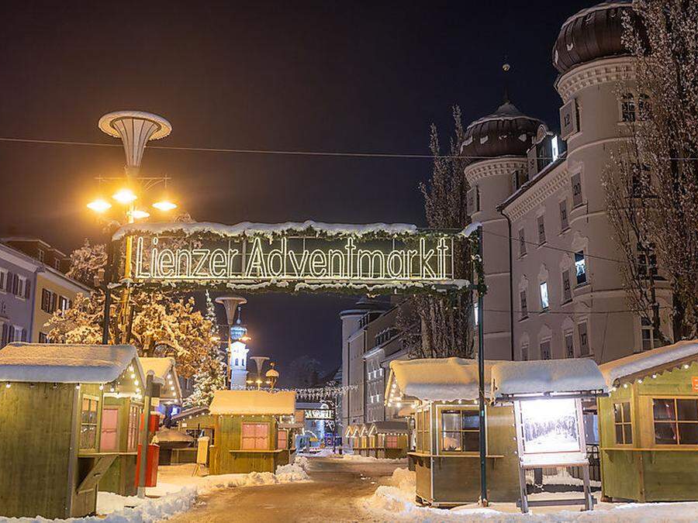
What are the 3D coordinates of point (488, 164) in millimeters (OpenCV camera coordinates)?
(7637, -5290, 48194)

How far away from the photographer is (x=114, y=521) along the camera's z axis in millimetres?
15246

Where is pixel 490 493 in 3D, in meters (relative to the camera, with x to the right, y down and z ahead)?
(3.21, 5.26, 20.03)

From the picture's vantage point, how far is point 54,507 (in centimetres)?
1531

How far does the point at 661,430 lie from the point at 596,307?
55.8 feet

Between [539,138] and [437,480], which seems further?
[539,138]

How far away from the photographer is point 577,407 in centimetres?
1851

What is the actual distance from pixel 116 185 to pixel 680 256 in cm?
1752

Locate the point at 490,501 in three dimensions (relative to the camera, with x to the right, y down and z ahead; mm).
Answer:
(3204, 5444, 19998)

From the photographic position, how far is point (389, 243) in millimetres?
18711

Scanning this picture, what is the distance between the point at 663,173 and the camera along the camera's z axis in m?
28.8

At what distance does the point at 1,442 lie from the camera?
15353 mm

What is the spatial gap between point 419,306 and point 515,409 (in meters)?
27.3

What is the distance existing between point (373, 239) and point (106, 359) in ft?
19.7

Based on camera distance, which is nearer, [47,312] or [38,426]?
[38,426]

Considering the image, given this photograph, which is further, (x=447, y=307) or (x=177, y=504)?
(x=447, y=307)

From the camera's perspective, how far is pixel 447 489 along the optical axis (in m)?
19.9

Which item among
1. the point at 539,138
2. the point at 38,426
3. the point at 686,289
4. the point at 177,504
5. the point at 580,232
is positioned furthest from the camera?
the point at 539,138

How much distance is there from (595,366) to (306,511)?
689 centimetres

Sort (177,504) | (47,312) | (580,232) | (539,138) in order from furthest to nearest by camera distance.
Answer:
(47,312) → (539,138) → (580,232) → (177,504)

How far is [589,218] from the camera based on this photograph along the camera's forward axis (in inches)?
1457

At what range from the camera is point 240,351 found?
172 feet

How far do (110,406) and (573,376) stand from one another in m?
10.1
